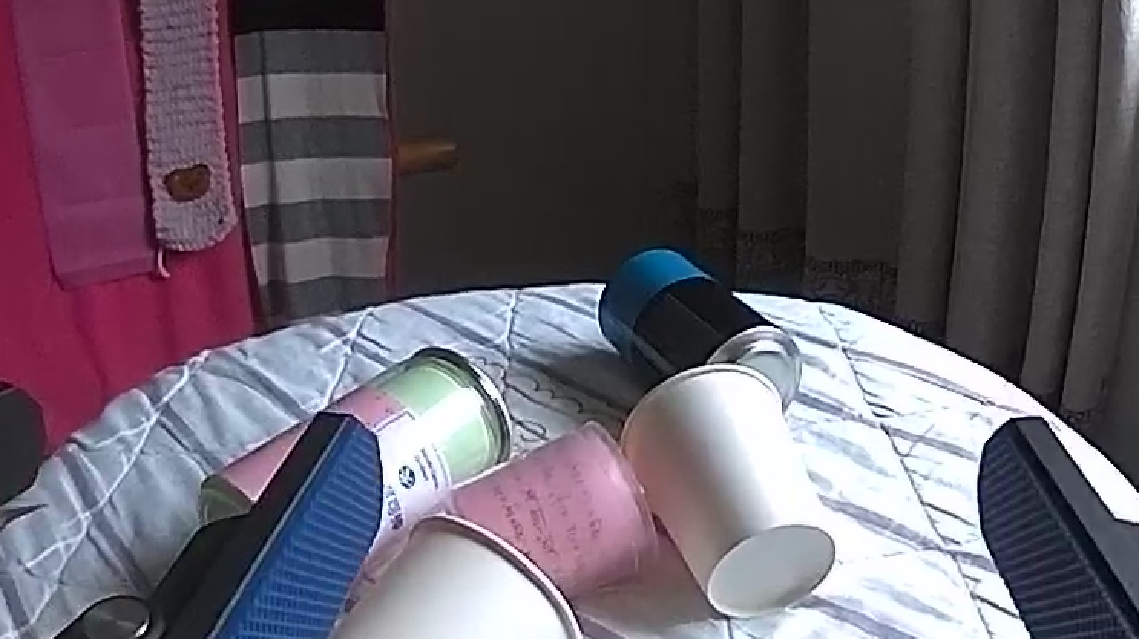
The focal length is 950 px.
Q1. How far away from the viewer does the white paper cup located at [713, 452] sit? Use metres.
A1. approx. 0.352 metres

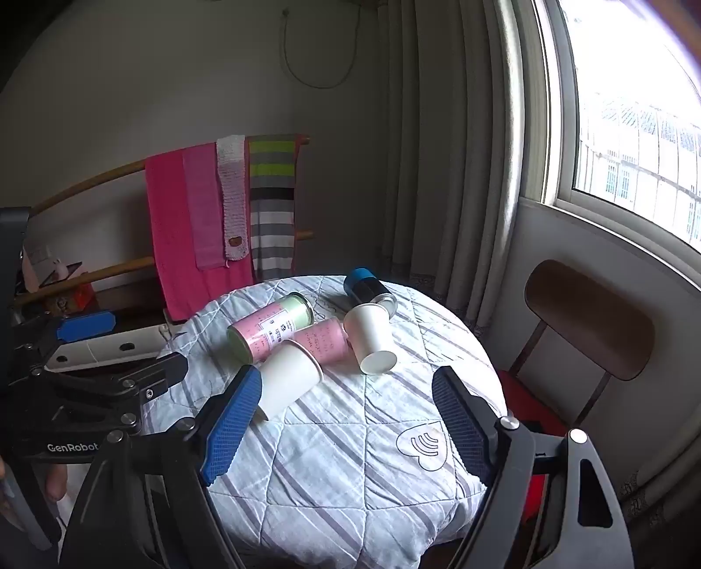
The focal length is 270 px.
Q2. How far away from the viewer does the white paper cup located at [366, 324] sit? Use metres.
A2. approx. 0.376 metres

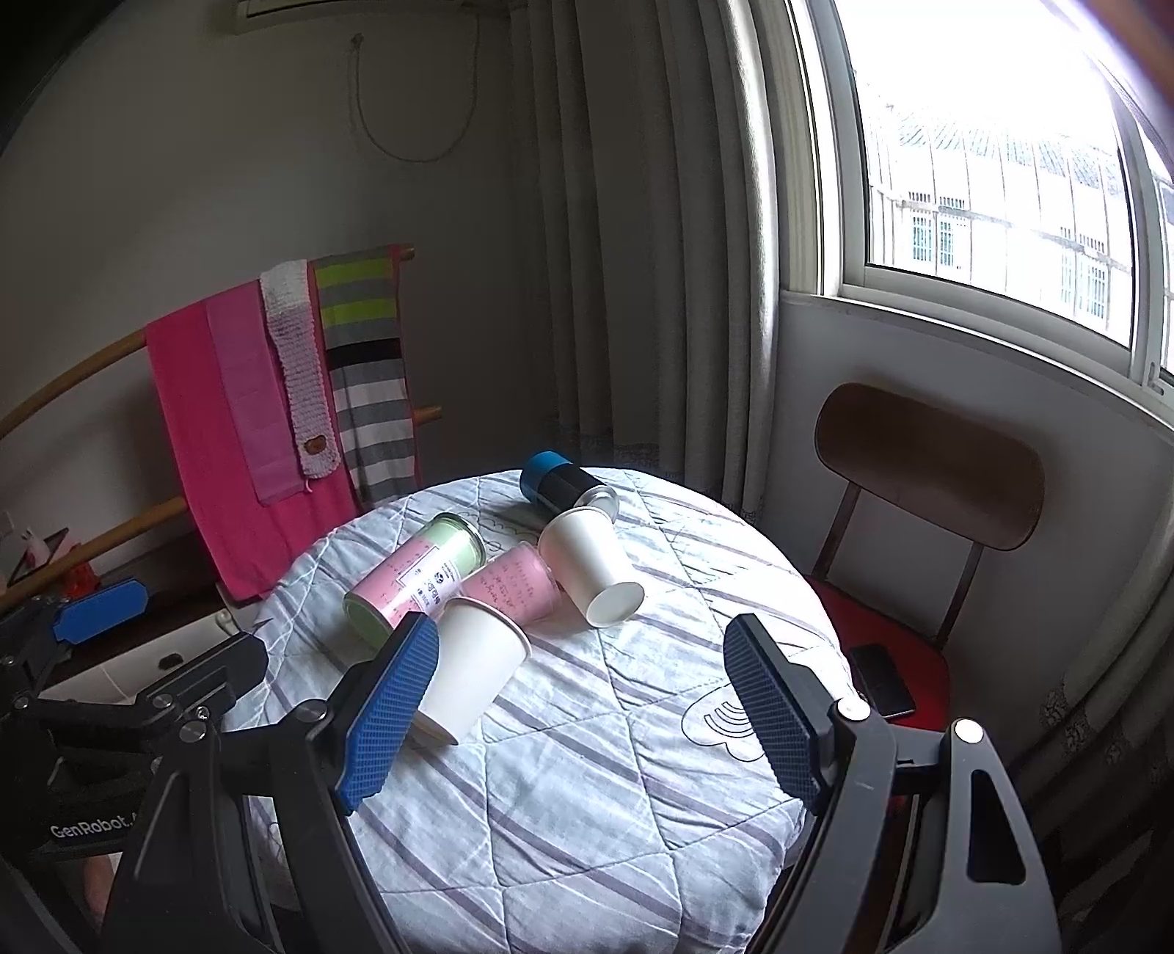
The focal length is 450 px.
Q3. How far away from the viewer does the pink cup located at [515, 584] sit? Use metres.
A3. approx. 0.347 metres

